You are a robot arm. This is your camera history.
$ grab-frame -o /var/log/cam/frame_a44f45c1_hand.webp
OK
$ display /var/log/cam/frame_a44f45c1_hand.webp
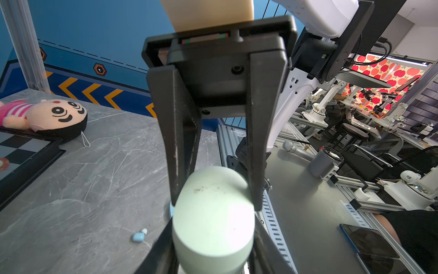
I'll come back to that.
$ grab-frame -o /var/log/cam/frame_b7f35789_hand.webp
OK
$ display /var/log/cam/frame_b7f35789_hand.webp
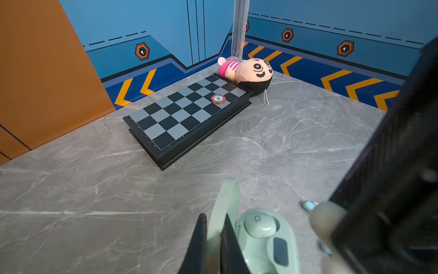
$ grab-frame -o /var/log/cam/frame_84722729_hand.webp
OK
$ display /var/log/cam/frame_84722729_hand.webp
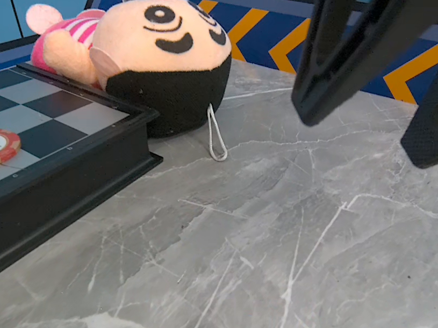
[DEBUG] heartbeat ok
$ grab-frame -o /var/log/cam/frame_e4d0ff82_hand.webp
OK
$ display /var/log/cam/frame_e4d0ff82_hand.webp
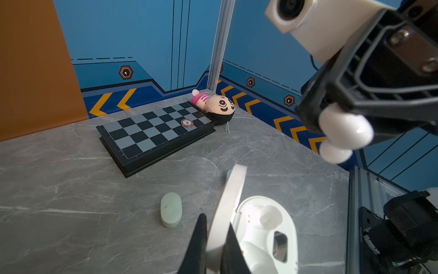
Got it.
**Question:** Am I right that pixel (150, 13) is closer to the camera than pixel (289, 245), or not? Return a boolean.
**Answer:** false

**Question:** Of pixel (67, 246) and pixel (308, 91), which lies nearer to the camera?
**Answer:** pixel (308, 91)

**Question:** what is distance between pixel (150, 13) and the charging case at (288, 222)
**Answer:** roughly 62.1 cm

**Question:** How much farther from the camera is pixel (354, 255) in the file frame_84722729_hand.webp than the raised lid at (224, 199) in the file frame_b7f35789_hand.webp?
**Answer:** 11.8 cm

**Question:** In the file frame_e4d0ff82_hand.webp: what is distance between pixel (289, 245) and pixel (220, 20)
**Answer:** roughly 83.0 cm

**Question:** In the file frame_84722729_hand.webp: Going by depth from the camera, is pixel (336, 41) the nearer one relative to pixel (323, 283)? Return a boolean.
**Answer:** true

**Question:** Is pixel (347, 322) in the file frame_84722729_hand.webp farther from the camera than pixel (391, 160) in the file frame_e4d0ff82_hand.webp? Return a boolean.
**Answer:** false

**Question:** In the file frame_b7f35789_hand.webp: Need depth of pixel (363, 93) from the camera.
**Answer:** roughly 52.2 cm

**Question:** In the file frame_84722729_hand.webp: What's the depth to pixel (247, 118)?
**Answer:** roughly 36.1 cm

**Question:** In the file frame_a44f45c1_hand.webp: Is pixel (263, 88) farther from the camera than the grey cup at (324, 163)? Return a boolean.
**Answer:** false

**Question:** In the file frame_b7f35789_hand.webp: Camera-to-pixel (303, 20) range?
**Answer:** roughly 53.8 cm

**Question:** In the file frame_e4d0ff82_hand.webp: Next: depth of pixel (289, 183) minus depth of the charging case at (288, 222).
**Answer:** roughly 34.1 cm

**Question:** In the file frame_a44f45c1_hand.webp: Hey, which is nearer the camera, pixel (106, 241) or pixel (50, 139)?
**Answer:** pixel (106, 241)

